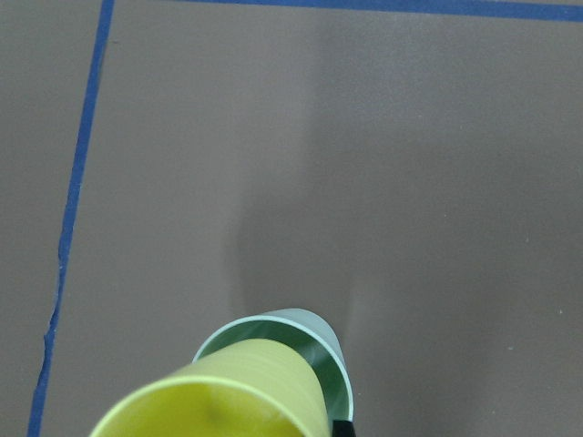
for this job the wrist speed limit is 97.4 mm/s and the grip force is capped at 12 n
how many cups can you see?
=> two
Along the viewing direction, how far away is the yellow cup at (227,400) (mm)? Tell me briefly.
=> 181 millimetres, roughly.
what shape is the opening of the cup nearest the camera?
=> round
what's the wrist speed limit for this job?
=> 97.4 mm/s
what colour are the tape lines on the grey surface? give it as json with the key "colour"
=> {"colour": "blue"}
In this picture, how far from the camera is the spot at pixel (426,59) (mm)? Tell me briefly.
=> 270 millimetres, roughly.
